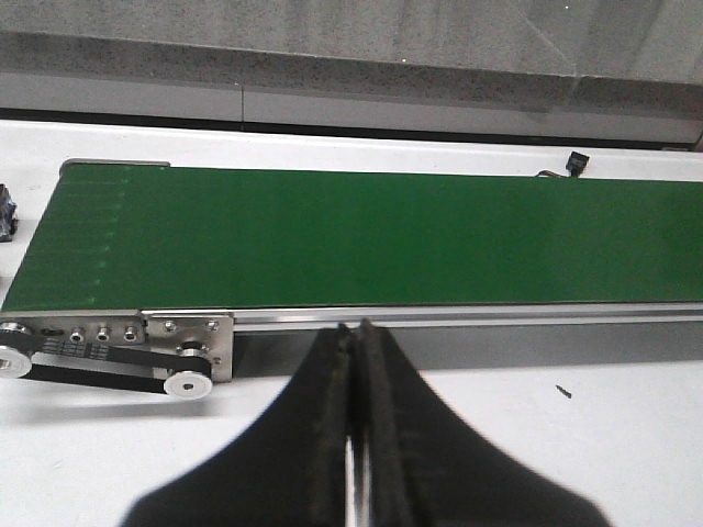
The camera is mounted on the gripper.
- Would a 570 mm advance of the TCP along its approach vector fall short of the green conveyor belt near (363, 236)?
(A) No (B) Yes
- (A)
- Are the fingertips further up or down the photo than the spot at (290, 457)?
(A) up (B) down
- (A)
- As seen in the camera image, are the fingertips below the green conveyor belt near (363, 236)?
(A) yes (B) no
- (A)
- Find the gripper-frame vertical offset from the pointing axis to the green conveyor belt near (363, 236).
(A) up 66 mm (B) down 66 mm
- (B)
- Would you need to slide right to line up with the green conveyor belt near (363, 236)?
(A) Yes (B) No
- (A)
